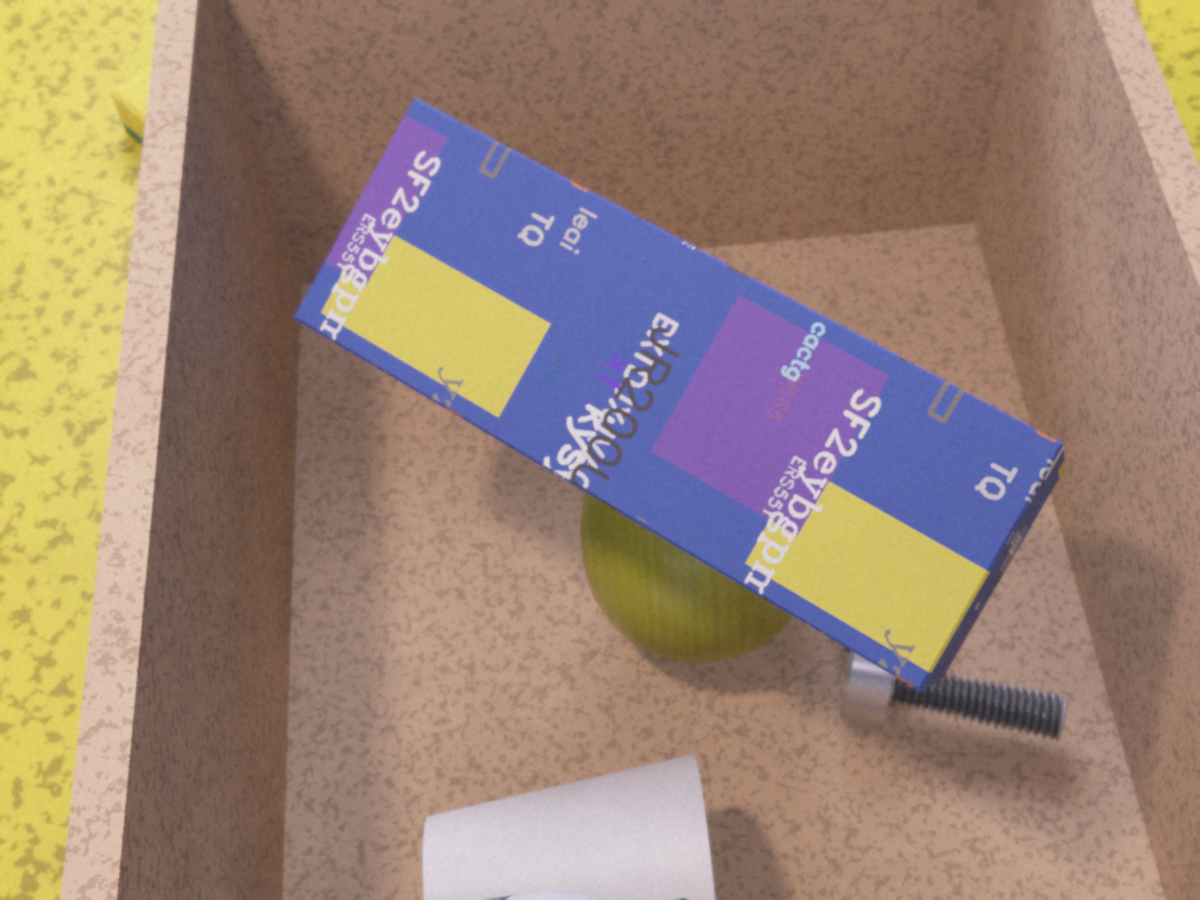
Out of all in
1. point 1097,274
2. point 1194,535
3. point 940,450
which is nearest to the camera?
point 940,450

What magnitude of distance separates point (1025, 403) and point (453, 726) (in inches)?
9.66

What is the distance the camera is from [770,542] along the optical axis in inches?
16.85

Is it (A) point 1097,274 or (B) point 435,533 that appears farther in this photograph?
(B) point 435,533

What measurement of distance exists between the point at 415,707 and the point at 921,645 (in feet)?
0.696

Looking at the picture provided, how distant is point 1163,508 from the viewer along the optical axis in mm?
486

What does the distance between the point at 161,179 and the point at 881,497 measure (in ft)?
0.743

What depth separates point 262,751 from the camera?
0.521m

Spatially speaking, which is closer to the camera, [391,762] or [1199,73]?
[391,762]

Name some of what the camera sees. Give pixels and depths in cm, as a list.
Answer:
- box [685, 394]: 43.8 cm

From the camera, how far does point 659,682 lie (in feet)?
1.864

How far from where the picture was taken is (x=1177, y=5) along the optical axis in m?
0.754

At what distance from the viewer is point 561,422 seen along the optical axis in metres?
0.446

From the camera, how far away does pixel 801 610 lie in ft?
1.392

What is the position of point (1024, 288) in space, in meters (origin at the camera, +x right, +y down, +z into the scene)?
(0.156, -0.059, 0.613)

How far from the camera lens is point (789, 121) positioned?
2.052ft

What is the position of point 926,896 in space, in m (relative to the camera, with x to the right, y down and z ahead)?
(0.102, 0.140, 0.521)

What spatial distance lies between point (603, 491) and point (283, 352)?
0.223 meters
